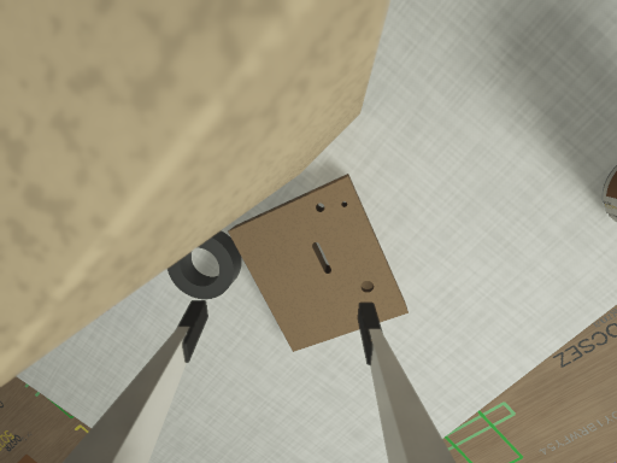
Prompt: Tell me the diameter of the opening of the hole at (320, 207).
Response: about 0.007 meters

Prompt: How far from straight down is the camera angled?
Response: about 18 deg

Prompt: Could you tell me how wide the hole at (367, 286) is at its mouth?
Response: about 0.010 meters

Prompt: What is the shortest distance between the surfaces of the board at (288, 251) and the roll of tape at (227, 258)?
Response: about 0.007 meters

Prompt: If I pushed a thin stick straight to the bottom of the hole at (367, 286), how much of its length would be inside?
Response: about 0.005 meters

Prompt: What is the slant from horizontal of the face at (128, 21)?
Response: about 0 deg

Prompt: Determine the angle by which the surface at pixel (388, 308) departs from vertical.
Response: about 90 deg

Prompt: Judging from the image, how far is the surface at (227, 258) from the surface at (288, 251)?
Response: about 0.048 meters

